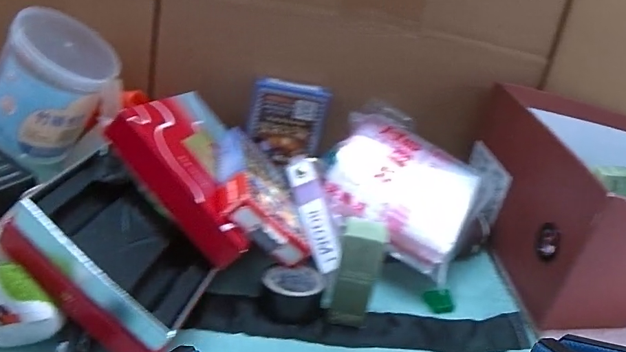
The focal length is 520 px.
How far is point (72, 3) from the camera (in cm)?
32.9
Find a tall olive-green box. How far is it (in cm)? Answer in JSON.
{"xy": [358, 268], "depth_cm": 28.3}
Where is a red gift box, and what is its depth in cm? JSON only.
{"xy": [183, 179], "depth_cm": 25.5}
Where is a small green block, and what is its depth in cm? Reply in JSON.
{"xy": [439, 300], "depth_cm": 33.1}
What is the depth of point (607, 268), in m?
0.299
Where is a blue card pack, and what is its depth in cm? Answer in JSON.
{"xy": [289, 113], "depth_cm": 40.2}
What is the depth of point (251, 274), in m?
0.315
